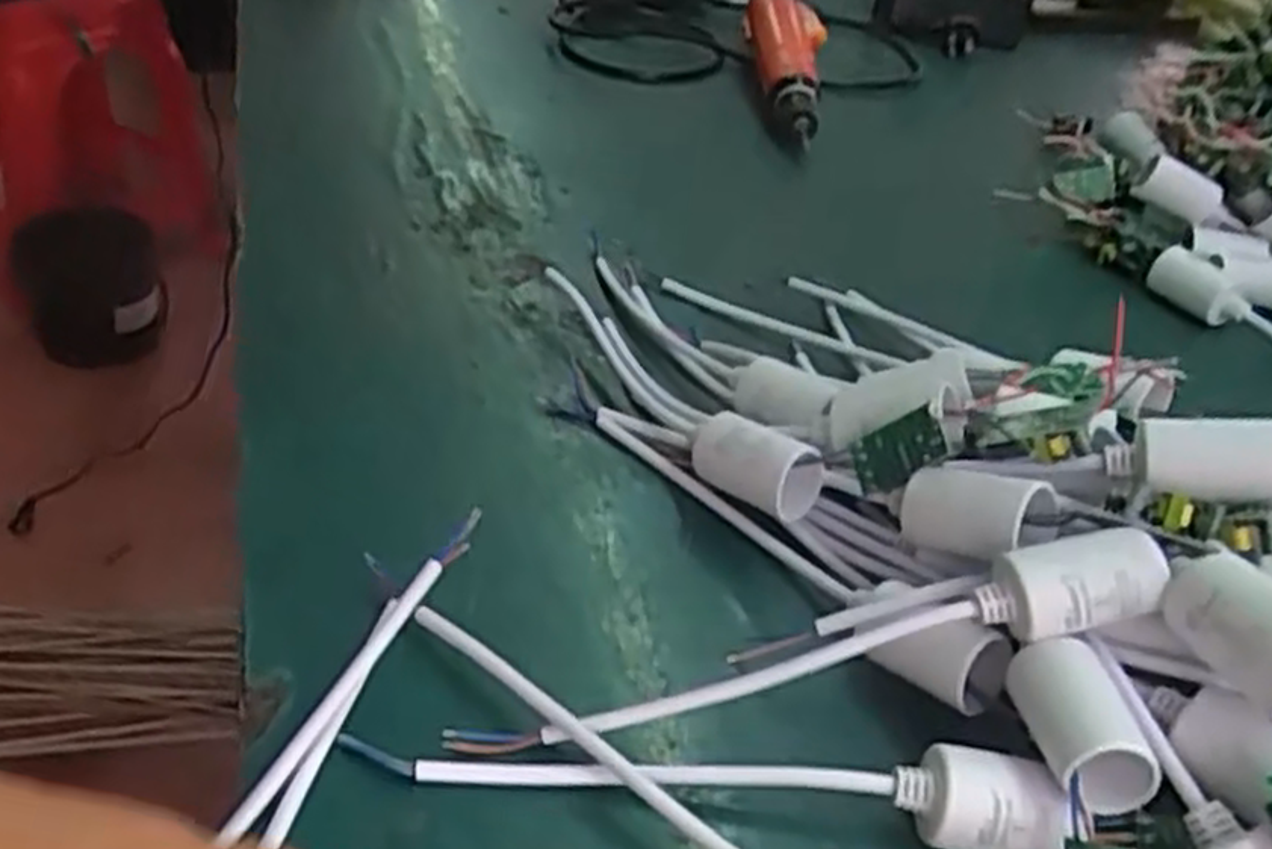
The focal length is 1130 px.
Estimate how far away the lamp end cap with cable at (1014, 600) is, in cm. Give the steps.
Edges: (444, 745), (1171, 567)
Real span ~ 22.3 cm
Span in pixels = sqrt((1171 - 444)**2 + (745 - 567)**2) = 748 px
Depth = focal length * real span / span in pixels = 1130 * 22.3 / 748 = 33.7 cm
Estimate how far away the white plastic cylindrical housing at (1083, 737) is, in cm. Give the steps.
Edges: (1036, 641), (1131, 811)
Real span ~ 5.5 cm
Span in pixels = sqrt((1131 - 1036)**2 + (811 - 641)**2) = 195 px
Depth = focal length * real span / span in pixels = 1130 * 5.5 / 195 = 31.9 cm
